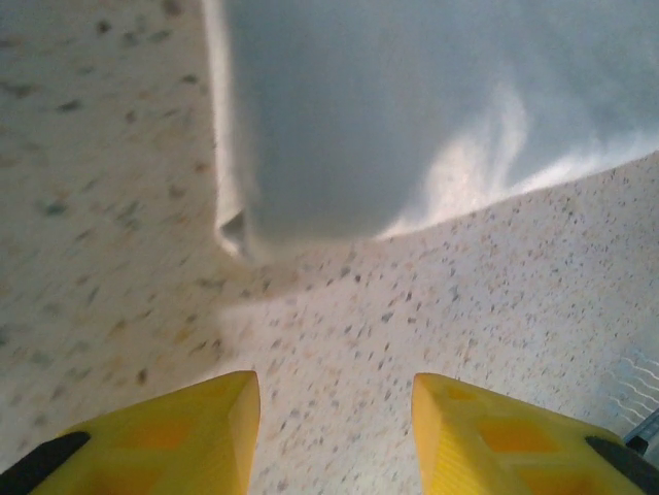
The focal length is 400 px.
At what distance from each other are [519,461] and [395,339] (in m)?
0.076

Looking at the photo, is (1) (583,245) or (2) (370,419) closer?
(2) (370,419)

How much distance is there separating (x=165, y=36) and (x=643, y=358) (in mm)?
372

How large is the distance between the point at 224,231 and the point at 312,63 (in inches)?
1.59

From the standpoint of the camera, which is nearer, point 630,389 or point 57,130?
point 57,130

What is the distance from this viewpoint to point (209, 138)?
0.079 metres

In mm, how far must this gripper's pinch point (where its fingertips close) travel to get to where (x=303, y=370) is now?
24

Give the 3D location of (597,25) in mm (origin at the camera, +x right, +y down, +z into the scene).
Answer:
(88, -72, 129)

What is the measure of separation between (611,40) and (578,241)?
82 mm

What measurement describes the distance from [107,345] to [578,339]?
232 millimetres

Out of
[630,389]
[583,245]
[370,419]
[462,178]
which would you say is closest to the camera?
[462,178]

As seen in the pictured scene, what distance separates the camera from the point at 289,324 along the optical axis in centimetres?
10.7

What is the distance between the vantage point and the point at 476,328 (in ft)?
0.517

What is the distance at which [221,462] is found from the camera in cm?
6.6

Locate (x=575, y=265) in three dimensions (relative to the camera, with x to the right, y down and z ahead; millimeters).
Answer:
(114, 9, 185)

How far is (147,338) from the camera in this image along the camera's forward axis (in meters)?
0.087

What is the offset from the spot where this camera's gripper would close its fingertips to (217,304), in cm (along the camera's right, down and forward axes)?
(-2.7, -2.1, 0.0)

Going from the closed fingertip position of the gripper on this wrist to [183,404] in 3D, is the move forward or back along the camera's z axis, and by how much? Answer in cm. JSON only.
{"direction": "back", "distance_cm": 1.9}

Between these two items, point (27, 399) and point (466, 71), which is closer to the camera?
point (27, 399)

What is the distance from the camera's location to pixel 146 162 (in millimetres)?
75

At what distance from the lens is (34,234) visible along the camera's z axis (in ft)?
0.228

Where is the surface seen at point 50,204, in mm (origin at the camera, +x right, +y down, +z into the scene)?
(-49, -7, 69)

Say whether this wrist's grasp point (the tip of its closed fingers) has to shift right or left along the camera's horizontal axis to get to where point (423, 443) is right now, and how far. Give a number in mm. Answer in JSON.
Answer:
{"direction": "right", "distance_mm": 19}

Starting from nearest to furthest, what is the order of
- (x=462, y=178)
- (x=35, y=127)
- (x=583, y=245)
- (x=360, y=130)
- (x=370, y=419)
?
(x=35, y=127) < (x=360, y=130) < (x=462, y=178) < (x=370, y=419) < (x=583, y=245)

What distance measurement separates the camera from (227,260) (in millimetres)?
91

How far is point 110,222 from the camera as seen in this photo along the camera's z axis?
0.246ft

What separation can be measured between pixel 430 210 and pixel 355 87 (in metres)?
0.043
